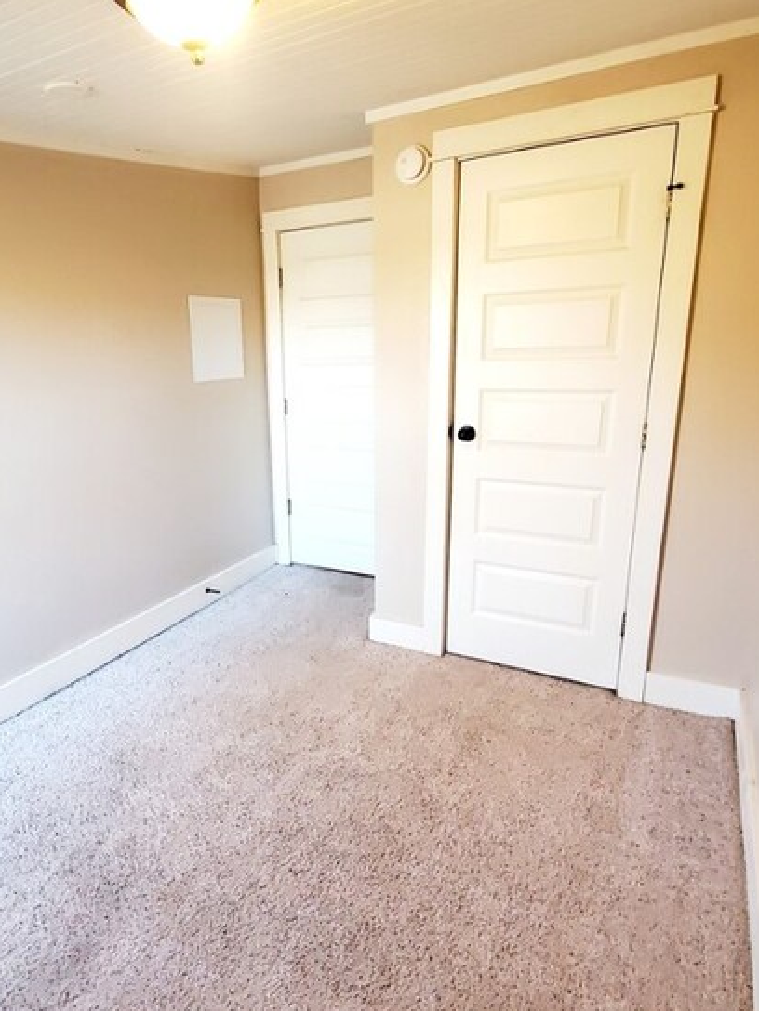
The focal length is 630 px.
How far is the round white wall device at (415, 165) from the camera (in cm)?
235.5
